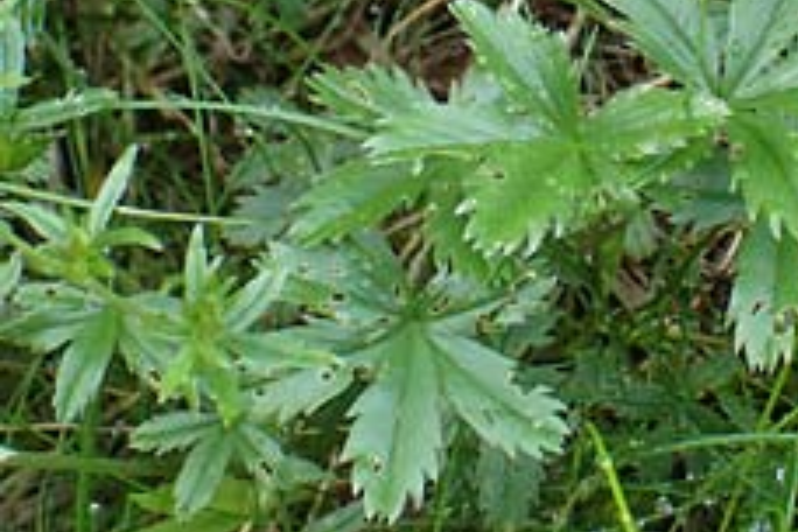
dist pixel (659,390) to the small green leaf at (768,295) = 0.041 meters
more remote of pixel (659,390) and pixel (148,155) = Pixel (148,155)
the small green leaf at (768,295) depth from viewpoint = 0.364 meters
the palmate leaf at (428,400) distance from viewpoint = 0.364 meters
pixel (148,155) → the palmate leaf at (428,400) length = 0.117 meters
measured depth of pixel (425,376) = 0.367 meters
